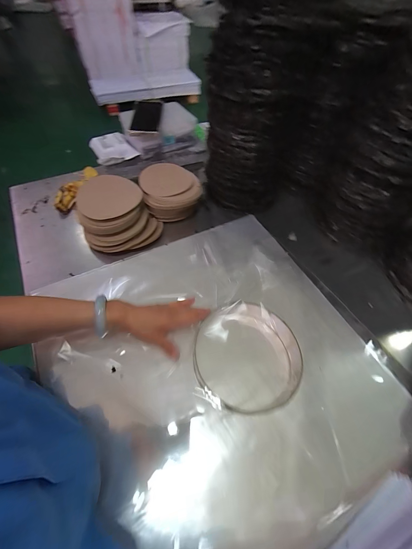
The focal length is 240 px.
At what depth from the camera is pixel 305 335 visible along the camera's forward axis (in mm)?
501

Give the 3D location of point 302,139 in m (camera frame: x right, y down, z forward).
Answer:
(0.255, -0.359, 0.627)

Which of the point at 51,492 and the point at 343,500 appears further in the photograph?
the point at 343,500

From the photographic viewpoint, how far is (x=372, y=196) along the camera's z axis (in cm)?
52.6

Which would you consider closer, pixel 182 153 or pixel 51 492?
pixel 51 492

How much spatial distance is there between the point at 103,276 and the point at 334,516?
54.8 centimetres

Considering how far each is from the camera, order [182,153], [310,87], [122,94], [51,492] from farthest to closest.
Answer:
[122,94] → [182,153] → [310,87] → [51,492]

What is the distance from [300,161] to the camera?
68.2cm

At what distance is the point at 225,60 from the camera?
41.6cm

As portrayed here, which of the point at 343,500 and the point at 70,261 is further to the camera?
the point at 70,261

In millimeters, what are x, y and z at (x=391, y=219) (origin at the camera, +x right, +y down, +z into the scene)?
(438, -133, 574)

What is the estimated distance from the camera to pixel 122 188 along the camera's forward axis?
61.3 cm

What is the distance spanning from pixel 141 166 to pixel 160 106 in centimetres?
16.8

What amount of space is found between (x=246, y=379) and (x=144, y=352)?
0.625ft

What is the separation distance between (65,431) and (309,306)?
1.536ft

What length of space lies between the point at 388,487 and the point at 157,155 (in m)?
0.804

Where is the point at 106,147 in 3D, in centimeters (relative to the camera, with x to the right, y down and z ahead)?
(-25.4, -32.6, 59.3)

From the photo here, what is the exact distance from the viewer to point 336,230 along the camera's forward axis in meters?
0.621

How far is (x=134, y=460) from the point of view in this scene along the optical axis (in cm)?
38.3

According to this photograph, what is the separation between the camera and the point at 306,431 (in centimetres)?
41.1

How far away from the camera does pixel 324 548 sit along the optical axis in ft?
1.096

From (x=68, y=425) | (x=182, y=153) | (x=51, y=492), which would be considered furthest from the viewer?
(x=182, y=153)

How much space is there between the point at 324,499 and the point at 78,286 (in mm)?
552
